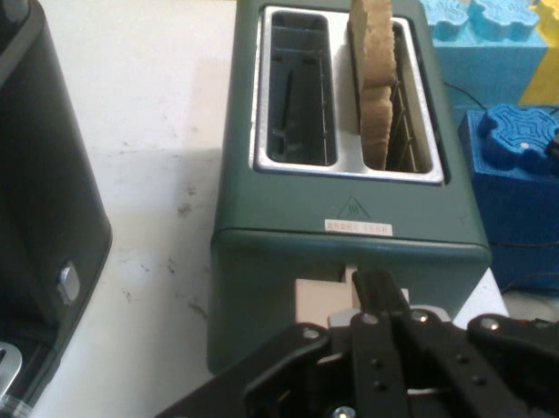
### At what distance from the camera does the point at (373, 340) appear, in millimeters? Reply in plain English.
Seen from the camera, the point at (373, 340) lies at a depth of 127 mm.

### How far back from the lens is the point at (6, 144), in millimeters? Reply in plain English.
Relative to the camera, the point at (6, 144) sits at a depth of 251 mm.

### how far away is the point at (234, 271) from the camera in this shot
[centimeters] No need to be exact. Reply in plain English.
The point at (234, 271) lies at roughly 25 cm from the camera.

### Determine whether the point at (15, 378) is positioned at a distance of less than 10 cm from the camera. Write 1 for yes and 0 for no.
0

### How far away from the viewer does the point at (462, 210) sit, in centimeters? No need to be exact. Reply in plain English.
The z-distance from the camera to the point at (462, 210) is 26 cm.

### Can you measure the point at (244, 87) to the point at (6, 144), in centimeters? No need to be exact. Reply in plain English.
From the point at (244, 87) to the point at (6, 144) it is 12 cm.

